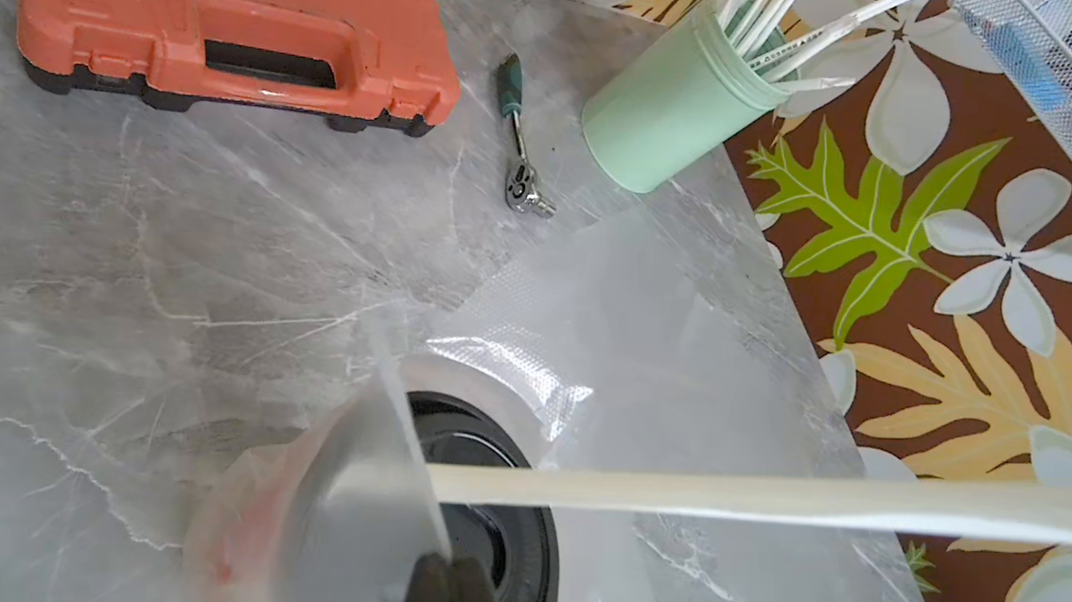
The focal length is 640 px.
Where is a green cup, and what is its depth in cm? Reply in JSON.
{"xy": [686, 94], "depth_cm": 52.7}
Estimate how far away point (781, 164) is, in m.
0.768
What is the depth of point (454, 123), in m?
0.526
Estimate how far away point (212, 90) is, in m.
0.376
